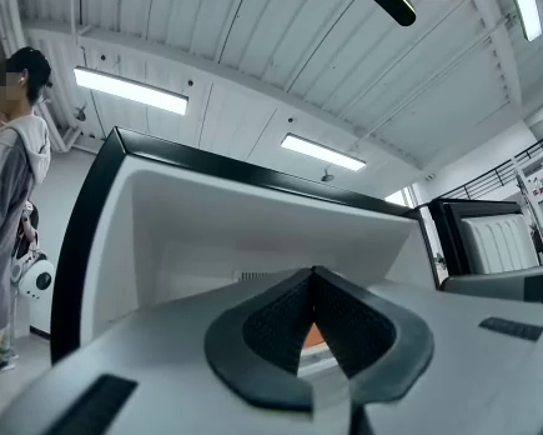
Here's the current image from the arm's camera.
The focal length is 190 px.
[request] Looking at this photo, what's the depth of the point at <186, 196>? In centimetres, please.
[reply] 15.6 cm
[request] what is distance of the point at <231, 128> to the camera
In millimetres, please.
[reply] 2194 mm
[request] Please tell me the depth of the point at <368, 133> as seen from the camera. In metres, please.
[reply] 1.984 m
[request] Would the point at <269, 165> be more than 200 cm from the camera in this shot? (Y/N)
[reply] Y
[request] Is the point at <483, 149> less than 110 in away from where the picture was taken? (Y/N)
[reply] N
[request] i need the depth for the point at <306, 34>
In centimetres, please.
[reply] 107.0 cm
